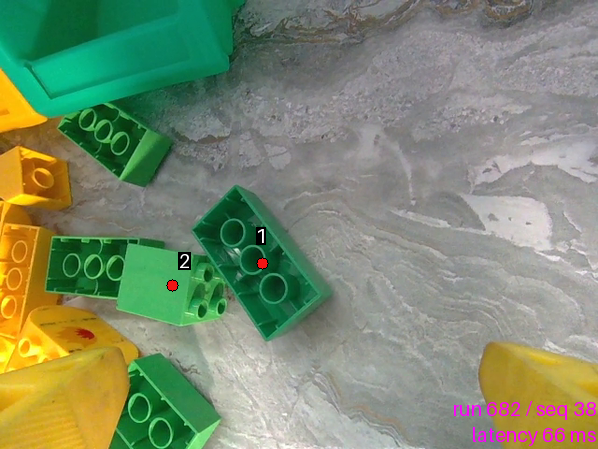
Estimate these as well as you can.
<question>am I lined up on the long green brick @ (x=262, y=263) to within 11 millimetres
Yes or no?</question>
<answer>no</answer>
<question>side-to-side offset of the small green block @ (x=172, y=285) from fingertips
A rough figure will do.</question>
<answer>Roughly 58 millimetres to the left for the small green block @ (x=172, y=285).</answer>
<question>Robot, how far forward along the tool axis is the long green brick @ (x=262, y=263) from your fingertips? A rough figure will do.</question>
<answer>77 millimetres more.</answer>
